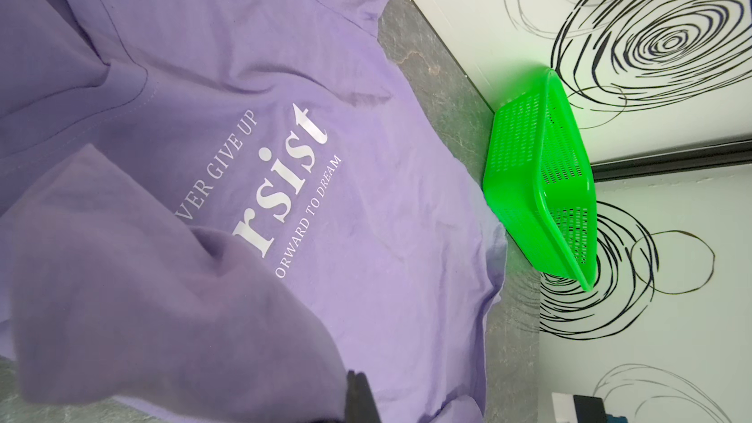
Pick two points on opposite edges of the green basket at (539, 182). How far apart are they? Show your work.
Real size ~ 33.2 cm
Edge pixels: (511, 101), (568, 278)
Apparent size = sqrt((568 - 511)**2 + (278 - 101)**2) = 186 px
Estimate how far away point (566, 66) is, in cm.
50.9
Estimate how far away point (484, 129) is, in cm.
54.3
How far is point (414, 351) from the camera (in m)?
0.36
